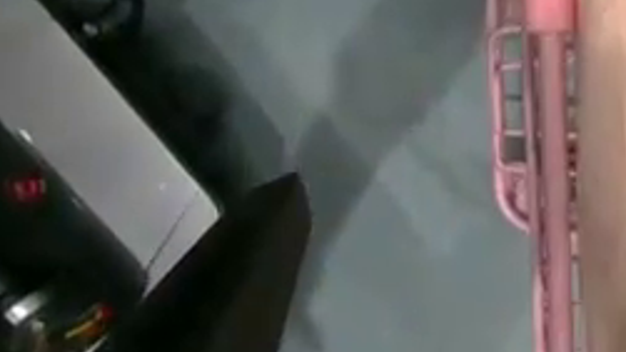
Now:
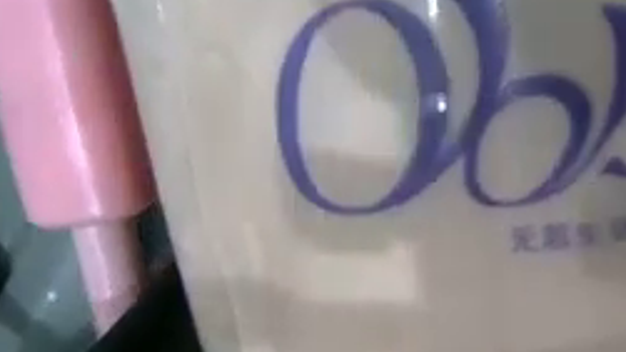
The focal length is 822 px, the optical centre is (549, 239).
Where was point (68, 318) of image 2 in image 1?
hidden
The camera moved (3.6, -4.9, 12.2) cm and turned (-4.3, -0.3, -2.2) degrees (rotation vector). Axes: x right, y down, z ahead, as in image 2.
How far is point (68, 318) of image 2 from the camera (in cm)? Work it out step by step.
Same point in image 1: hidden, so can't triangulate
Estimated depth ~ 55.0 cm
